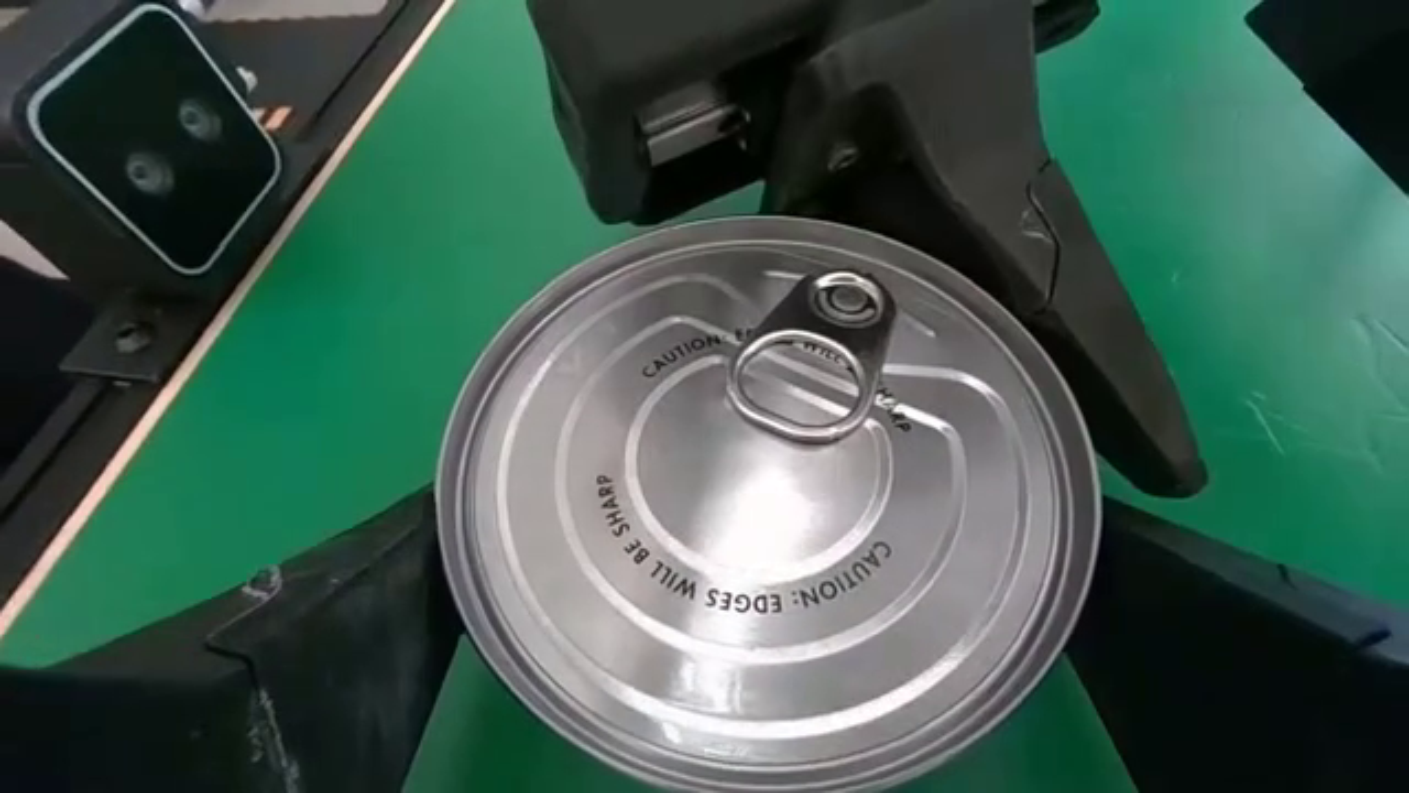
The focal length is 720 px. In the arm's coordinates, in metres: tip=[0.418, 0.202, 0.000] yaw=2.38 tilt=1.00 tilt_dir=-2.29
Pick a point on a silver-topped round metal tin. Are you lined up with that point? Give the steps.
Silver-topped round metal tin: at (771, 518)
Where the gripper would land if lowered vertically: (772, 519)
Offset right in the picture ≈ -0.001 m
Offset up in the picture ≈ -0.006 m
Picture right, in the arm's axes = (cos(yaw), sin(yaw)) = (cos(2.38), sin(2.38)) = (-0.724, 0.690)
Picture up, in the arm's axes = (-sin(yaw), cos(yaw)) = (-0.690, -0.724)
Move = offset right × picture right + offset up × picture up = -0.001 × (-0.724, 0.690) + (-0.006) × (-0.690, -0.724) = (0.005, 0.004) m
Target = tip + move = (0.418, 0.202) + (0.005, 0.004) = (0.423, 0.206) m
Distance to move = √(0.005² + 0.004²) = 0.006 m
Lined up (within 0.02 m)? 0.006 < 0.02, so yes
